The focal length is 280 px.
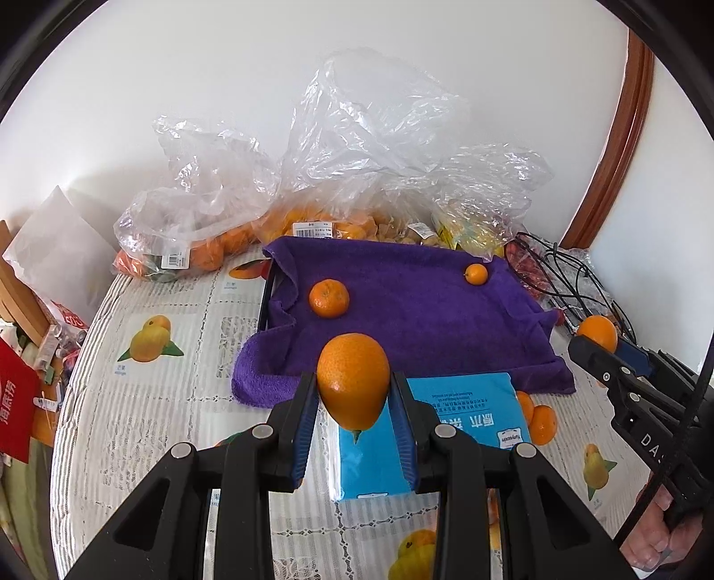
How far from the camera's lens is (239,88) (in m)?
0.269

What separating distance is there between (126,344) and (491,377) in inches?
14.77

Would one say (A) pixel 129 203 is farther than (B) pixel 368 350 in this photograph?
Yes

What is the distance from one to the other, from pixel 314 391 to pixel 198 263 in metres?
0.288

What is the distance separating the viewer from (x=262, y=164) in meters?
0.224

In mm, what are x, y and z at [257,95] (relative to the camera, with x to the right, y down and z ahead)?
(-134, -305, 285)

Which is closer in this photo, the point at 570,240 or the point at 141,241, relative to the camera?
the point at 141,241

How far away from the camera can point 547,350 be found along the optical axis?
10.43 inches

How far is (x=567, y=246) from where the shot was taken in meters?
0.549

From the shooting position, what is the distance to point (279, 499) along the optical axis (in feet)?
0.556

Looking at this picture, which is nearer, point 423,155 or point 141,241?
point 423,155

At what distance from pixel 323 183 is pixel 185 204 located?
5.58 inches

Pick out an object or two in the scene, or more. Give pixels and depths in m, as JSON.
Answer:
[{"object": "blue tissue pack", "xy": [464, 411], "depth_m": 0.178}, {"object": "plastic bags", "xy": [375, 134], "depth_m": 0.173}, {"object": "purple towel", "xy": [415, 308], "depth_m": 0.329}]

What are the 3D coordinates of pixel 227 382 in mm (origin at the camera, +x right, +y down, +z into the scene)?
(-116, 68, 232)

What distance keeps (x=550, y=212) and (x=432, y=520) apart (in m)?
0.665

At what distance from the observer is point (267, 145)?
350mm

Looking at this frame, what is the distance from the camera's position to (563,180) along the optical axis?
433mm

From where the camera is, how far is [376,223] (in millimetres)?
355
